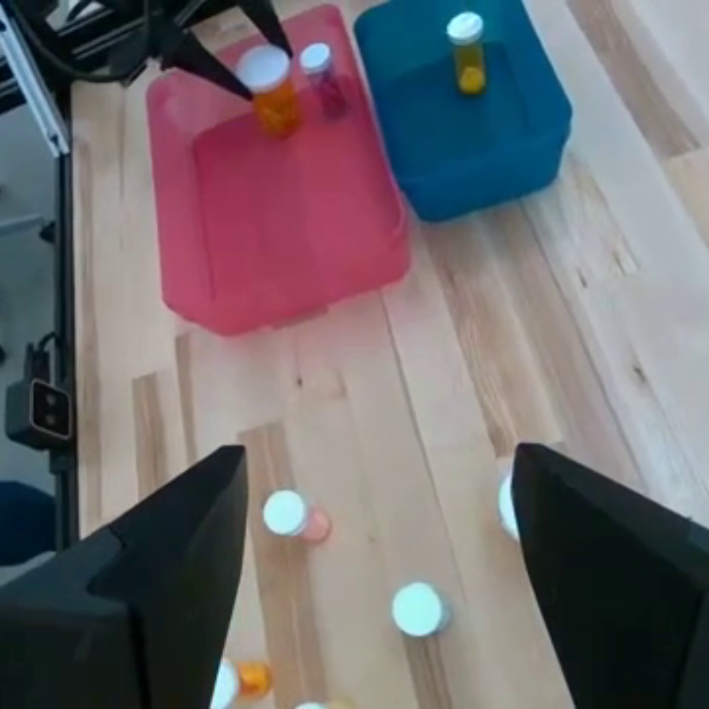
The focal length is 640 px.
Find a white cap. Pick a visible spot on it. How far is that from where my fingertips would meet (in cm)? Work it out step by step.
Where the fingertips would meet: pixel (372, 469), depth ≈ 10.9 cm
White cap: pixel (262, 69), depth ≈ 53.1 cm
Forward = object depth - fingertip depth = 53.1 - 10.9 = 42.2 cm
Right of the fingertips ≈ -5.0 cm
Down from the fingertips ≈ -26.2 cm
Total distance = √(forward² + right² + down²) = √(42.2² + (-5.0)² + (-26.2)²) = 49.9 cm
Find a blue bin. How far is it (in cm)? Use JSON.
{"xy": [487, 174], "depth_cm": 45.0}
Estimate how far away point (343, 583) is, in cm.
41.8
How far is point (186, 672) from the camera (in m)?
0.074
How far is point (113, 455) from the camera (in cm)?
51.8
